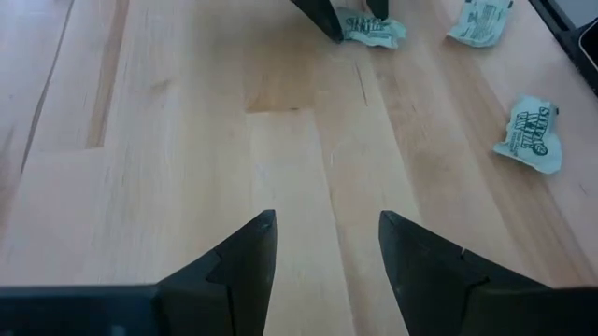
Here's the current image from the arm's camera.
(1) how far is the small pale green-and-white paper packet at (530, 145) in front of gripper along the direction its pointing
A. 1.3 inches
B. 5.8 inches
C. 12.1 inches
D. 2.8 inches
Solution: D
